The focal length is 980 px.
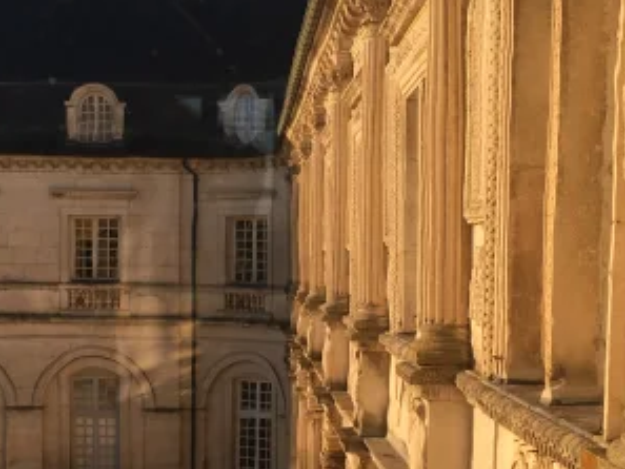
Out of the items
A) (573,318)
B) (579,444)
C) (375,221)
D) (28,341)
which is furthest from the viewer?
(28,341)

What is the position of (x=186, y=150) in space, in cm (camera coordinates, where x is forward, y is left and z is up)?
(2085, 268, 178)

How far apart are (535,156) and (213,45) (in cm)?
1998

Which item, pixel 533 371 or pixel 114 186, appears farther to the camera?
pixel 114 186

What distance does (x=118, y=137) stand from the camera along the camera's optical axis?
69.0 ft

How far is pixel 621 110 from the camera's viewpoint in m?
3.04

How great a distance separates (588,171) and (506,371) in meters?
0.96

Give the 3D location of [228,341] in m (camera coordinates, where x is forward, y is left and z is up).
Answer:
(20.68, 1.78, -2.28)

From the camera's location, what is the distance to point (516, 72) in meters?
4.15

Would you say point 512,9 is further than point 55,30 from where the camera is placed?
No

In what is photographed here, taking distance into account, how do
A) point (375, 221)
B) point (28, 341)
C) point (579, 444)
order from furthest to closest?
point (28, 341)
point (375, 221)
point (579, 444)

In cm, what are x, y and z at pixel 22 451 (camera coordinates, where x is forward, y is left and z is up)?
(1996, 600, -448)

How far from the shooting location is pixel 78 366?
2038 centimetres

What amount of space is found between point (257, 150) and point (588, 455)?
18.3 m

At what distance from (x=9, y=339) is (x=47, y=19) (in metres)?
7.93

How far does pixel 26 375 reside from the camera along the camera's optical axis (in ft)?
66.0

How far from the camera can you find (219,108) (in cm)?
2160

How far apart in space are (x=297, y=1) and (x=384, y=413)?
61.9ft

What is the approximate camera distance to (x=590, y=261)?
375 cm

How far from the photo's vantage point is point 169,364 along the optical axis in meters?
20.5

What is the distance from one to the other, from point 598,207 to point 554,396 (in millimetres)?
731

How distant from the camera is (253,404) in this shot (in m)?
20.8
